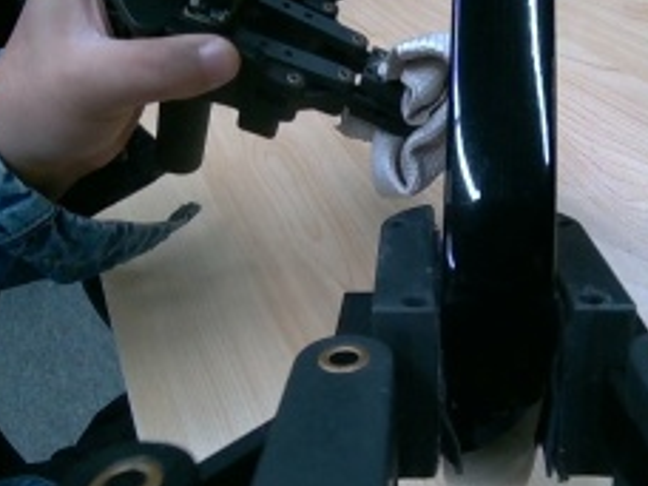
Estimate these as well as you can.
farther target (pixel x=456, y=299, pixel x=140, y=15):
Pixel x=140, y=15
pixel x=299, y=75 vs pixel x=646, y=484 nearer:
Pixel x=646, y=484
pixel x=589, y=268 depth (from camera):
0.082 m
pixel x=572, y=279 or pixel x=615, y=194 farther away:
Pixel x=615, y=194
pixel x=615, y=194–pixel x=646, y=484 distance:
0.284 m
